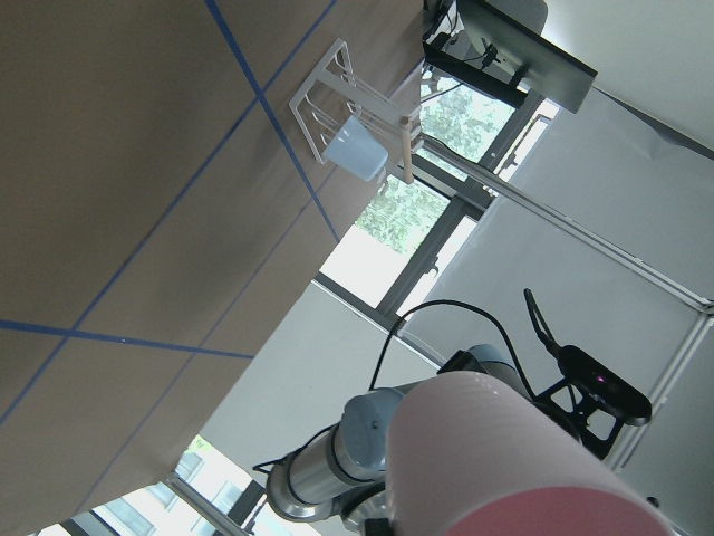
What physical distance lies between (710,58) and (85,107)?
2629 millimetres

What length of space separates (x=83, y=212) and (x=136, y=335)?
30.0 cm

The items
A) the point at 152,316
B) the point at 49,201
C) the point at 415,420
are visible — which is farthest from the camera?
the point at 152,316

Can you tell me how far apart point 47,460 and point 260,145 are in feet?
1.897

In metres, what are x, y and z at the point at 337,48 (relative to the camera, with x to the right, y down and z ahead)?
(-0.031, -0.343, 0.800)

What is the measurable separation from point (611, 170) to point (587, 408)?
271.3cm

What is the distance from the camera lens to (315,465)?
0.652 metres

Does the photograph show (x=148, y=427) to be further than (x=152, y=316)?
Yes

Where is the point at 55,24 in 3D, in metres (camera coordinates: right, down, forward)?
(-0.237, -0.194, 0.405)

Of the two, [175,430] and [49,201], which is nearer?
[49,201]

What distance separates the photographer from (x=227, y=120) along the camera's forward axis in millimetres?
674

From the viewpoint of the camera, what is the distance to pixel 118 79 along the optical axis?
1.607 feet

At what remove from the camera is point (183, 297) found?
861 mm

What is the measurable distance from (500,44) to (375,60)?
33.9cm

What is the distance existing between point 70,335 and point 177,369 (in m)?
0.372

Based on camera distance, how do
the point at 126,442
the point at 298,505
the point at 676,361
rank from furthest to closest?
the point at 676,361, the point at 126,442, the point at 298,505

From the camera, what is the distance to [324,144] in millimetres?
981

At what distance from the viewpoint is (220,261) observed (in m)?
0.897

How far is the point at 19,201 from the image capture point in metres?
0.472

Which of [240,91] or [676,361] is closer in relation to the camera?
[240,91]

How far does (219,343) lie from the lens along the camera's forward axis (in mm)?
1121

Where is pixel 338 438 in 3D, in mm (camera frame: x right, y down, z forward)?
(-22, 192, 596)

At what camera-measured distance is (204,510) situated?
4.320ft
